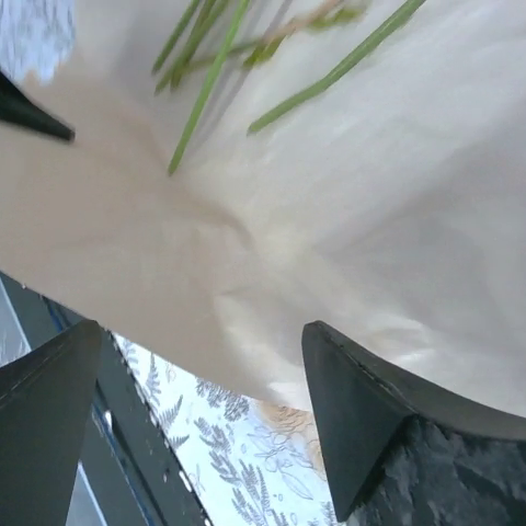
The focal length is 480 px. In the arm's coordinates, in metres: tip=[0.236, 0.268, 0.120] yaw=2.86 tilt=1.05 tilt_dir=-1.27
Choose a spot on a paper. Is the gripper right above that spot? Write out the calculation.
Paper: pixel (433, 216)
Where the gripper would land: (366, 293)
Offset right in the image ≈ 0.030 m
Offset up in the image ≈ 0.037 m
Image right, in the arm's axes = (cos(yaw), sin(yaw)) = (cos(2.86), sin(2.86)) = (-0.961, 0.278)
Image up, in the arm's axes = (-sin(yaw), cos(yaw)) = (-0.278, -0.961)
Move = offset right × image right + offset up × image up = 0.030 × (-0.961, 0.278) + 0.037 × (-0.278, -0.961) = (-0.039, -0.027) m
Target = tip + move = (0.236, 0.268) + (-0.039, -0.027) = (0.197, 0.241) m
Distance to move = √((-0.039)² + (-0.027)²) = 0.047 m
Lined up (within 0.02 m)? 0.047 ≥ 0.02, so no
